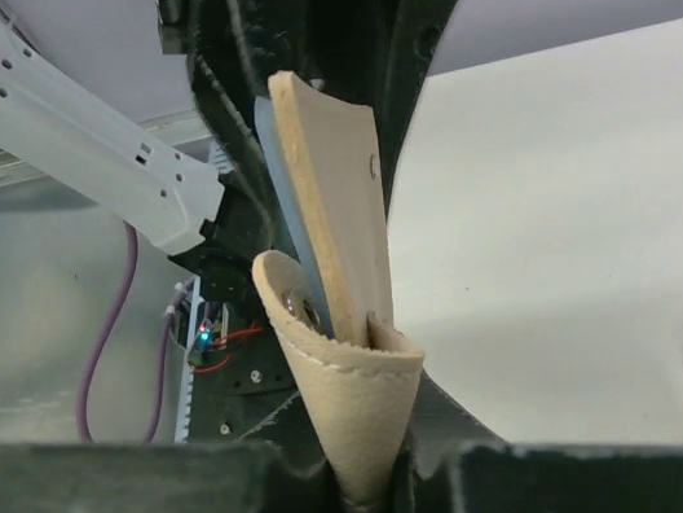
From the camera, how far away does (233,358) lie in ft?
1.737

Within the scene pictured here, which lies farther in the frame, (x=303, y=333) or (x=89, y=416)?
(x=89, y=416)

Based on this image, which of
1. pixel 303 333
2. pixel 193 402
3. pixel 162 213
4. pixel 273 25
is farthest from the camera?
pixel 193 402

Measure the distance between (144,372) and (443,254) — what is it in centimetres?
31.6

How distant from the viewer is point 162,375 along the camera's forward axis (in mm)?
552

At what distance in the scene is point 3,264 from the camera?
2.324 ft

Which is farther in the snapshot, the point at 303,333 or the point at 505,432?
the point at 505,432

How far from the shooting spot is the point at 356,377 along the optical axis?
0.233 feet

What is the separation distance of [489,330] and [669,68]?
0.364 metres

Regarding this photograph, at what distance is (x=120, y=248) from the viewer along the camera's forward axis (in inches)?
26.20

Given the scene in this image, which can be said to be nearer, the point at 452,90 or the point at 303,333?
the point at 303,333

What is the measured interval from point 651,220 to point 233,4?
0.473 metres

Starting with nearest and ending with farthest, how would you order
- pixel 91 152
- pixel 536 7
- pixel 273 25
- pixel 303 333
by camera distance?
pixel 303 333, pixel 273 25, pixel 91 152, pixel 536 7

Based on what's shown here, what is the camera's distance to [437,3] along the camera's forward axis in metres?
0.158

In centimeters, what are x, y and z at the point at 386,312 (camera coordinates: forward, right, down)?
(9.5, 0.8, 1.0)

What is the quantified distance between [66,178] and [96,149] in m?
0.030

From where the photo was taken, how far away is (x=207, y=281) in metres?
0.464

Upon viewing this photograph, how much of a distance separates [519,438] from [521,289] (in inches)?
5.32

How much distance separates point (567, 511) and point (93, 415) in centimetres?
59.7

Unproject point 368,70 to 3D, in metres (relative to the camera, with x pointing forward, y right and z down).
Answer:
(0.161, 0.008, -0.053)

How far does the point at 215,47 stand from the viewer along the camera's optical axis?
0.577ft

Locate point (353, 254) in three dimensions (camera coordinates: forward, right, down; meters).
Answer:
(0.086, 0.002, 0.000)

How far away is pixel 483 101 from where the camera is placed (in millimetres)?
635
